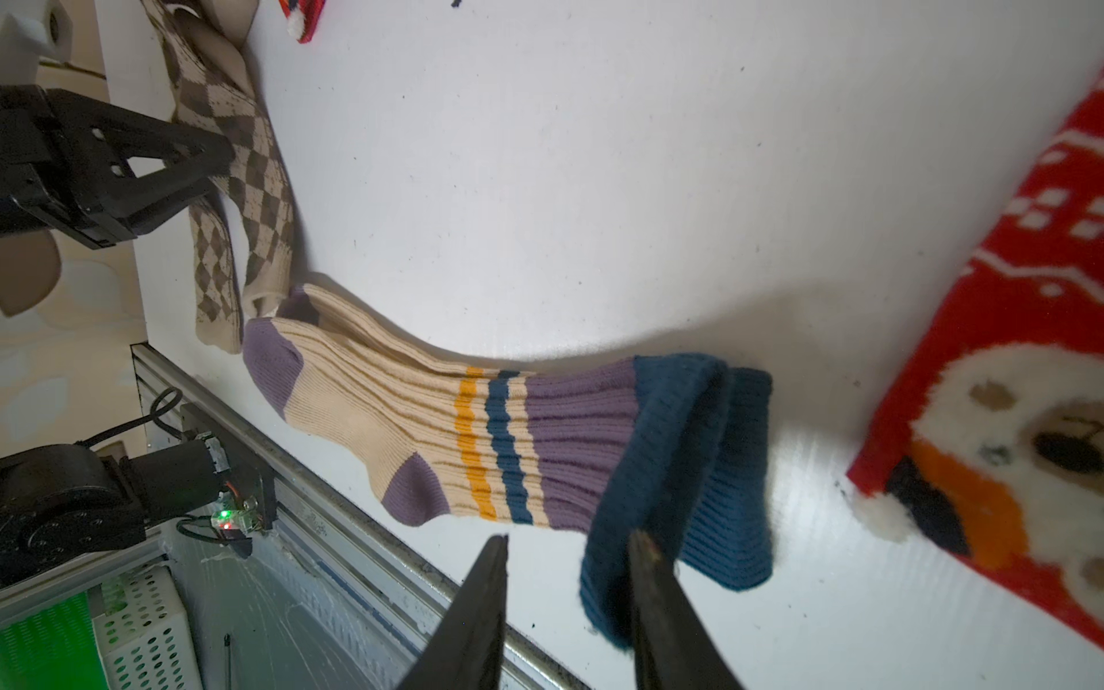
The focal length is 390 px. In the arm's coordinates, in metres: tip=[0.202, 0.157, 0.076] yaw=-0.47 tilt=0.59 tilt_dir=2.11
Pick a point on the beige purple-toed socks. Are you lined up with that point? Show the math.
Beige purple-toed socks: pixel (388, 411)
Going straight down, the gripper lands at: (643, 449)
Offset right in the image ≈ -0.147 m
Offset up in the image ≈ -0.009 m (as if seen from straight overhead; perspective puts the point's pixel above the landing spot)
Image right, in the arm's axes = (cos(yaw), sin(yaw)) = (cos(-0.47), sin(-0.47)) = (0.892, -0.453)
Image up, in the arm's axes = (-sin(yaw), cos(yaw)) = (0.453, 0.892)
Move = offset right × image right + offset up × image up = -0.147 × (0.892, -0.453) + (-0.009) × (0.453, 0.892) = (-0.135, 0.059) m
New position = tip + move = (0.202, 0.157) + (-0.135, 0.059) = (0.067, 0.216) m
Length of the move = √((-0.135)² + 0.059²) = 0.147 m
Lined up (within 0.02 m)? 0.147 ≥ 0.02, so no
